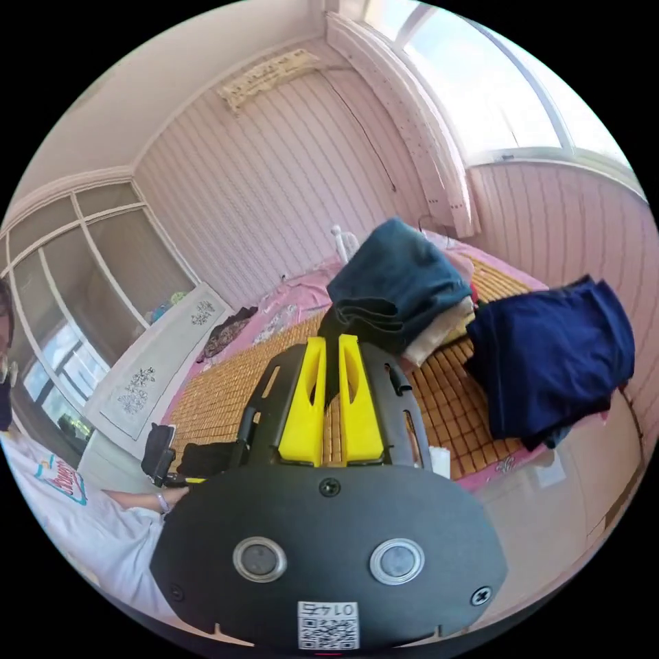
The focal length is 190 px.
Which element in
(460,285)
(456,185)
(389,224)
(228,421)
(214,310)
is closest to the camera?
(460,285)

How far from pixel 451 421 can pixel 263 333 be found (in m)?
1.088

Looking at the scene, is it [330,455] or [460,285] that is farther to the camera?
[330,455]

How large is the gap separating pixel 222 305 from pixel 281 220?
116.0 centimetres

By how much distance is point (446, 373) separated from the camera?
1.298 ft

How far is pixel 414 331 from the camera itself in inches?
13.48

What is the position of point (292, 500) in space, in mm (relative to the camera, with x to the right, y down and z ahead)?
(-10, 44, 40)

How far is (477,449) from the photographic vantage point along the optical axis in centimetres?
24.8

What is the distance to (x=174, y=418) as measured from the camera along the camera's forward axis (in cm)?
90.9

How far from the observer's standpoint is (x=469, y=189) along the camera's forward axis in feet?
3.149

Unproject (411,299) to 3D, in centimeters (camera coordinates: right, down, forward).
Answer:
(14.0, -6.3, 31.1)

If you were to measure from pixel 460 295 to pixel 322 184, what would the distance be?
1.816 metres

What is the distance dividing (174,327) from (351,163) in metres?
2.198

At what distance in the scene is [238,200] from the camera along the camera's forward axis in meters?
1.464

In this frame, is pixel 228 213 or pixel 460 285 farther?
pixel 228 213

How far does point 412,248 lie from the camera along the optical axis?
13.76 inches

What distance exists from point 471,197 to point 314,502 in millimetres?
1818

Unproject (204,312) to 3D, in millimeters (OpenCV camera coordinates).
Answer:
(-1317, -250, 1758)

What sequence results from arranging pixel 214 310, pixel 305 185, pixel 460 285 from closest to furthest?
1. pixel 460 285
2. pixel 305 185
3. pixel 214 310

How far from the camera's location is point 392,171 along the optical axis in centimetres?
138.1

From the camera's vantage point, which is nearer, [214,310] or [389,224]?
[389,224]

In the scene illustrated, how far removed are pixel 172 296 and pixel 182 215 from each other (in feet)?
2.908

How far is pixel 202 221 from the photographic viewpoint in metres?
1.527
